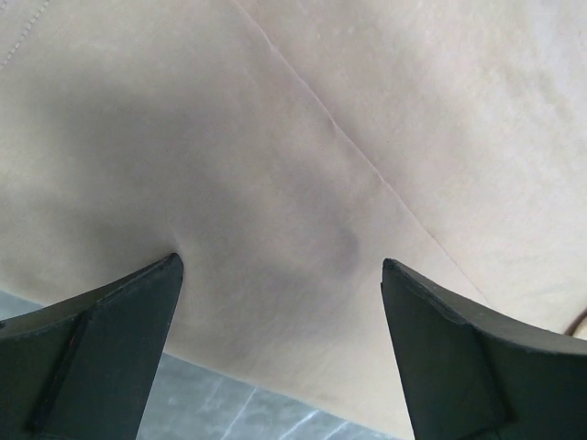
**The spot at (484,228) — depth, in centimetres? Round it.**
The depth is 21 centimetres.

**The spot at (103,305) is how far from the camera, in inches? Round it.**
I'd say 4 inches.

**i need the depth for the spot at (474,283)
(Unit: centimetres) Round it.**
Somewhere near 23 centimetres.

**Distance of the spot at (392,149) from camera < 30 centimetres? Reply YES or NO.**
YES

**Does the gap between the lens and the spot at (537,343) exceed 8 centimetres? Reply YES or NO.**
NO

